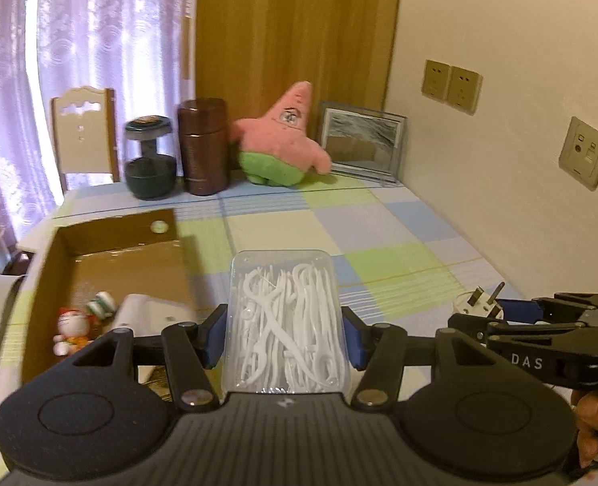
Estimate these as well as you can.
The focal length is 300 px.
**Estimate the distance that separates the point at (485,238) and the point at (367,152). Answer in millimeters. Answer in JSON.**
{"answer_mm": 349}

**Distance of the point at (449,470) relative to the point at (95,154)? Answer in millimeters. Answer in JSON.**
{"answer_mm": 1371}

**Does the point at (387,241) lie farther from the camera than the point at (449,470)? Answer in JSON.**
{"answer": true}

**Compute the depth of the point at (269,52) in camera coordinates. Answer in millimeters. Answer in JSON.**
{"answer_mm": 568}

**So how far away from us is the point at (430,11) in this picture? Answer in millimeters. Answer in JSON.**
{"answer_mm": 491}

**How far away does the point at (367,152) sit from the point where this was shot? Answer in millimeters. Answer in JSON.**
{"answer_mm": 705}

